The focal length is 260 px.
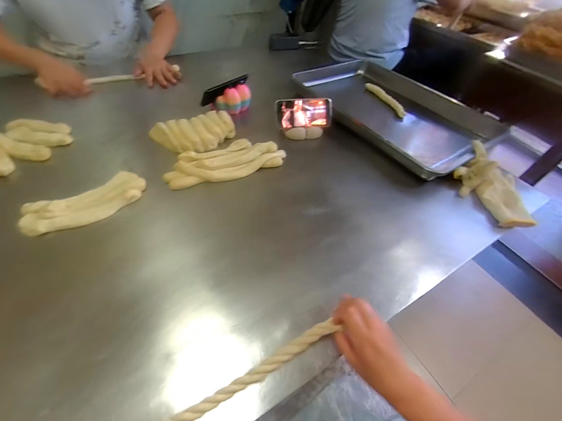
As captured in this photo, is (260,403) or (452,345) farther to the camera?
(452,345)

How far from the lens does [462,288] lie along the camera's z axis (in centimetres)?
130.2

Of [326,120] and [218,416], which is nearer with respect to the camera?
[218,416]

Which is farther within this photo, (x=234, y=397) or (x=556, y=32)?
(x=556, y=32)

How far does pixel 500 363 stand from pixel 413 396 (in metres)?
1.442

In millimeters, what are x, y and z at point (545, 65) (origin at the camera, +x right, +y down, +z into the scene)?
(878, -482, 879)

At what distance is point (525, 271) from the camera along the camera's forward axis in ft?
4.212

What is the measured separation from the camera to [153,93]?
924 millimetres

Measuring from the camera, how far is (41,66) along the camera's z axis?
2.465ft

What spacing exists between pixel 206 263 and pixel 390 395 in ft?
1.391

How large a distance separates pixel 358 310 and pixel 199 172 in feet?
1.388

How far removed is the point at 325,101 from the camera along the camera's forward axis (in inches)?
28.88

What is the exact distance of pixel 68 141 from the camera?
0.639 meters

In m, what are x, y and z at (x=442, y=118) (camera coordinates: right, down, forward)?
(0.539, -0.308, 0.884)

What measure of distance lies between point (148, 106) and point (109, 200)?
1.819 feet

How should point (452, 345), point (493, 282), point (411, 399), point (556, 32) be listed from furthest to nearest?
point (452, 345) > point (493, 282) > point (556, 32) > point (411, 399)

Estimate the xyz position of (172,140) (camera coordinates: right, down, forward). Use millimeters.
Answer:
(-267, -172, 650)

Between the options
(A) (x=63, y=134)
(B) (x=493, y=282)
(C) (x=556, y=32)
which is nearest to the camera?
(A) (x=63, y=134)

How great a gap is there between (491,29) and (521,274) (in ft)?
5.458

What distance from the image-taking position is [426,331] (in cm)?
145.2

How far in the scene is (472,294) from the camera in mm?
1279

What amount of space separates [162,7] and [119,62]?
27.1 cm

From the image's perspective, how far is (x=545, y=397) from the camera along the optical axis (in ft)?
4.045
